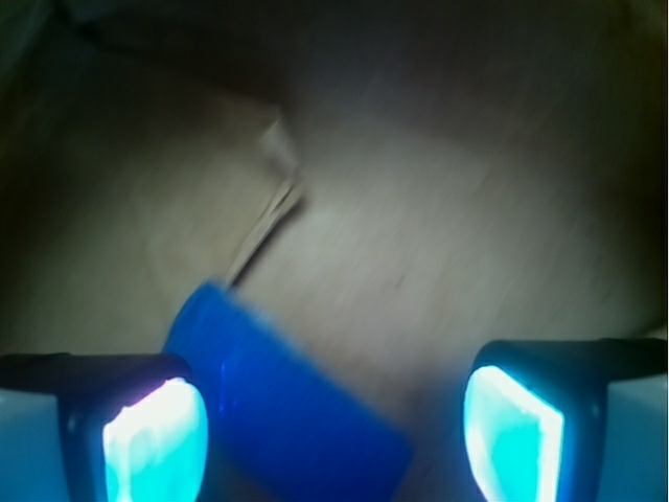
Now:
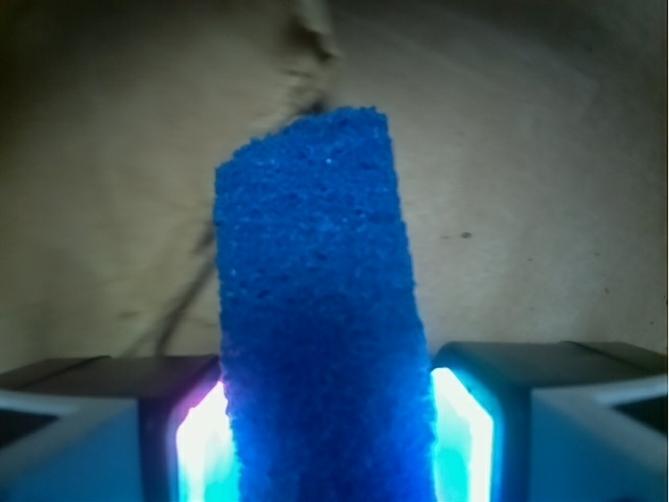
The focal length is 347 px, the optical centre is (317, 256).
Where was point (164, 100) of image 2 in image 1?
[193, 208]
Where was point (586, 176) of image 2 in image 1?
[484, 230]
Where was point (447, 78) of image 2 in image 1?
[381, 174]
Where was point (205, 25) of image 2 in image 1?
[215, 155]
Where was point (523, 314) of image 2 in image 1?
[445, 329]
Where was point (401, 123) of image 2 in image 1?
[352, 208]
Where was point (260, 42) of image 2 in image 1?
[253, 166]
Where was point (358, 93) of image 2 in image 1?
[321, 190]
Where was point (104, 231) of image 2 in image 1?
[162, 299]
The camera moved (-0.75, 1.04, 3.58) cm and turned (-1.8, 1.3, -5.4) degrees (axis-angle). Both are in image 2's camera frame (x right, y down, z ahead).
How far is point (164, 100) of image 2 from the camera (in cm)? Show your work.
Match in image 1: (193, 208)
Lens distortion: small
Without the rotation = (193, 208) rotated by (1.8, -1.3, 5.4) degrees = (189, 184)
Shift in y = 184 - 100 = 84 px
Pixels from centre = 184 - 256 = -72 px
Depth = (focal length * move down - pixels from centre * move ahead) / shift = (347 * 1.04 - (-72) * 3.58) / 84 = (360.88 - (-257.76)) / 84 = 618.64 / 84 = 7.4 cm
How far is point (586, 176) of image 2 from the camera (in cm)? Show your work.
Match in image 1: (484, 230)
Lens distortion: too large to triangulate
Depth ~ 6.8 cm
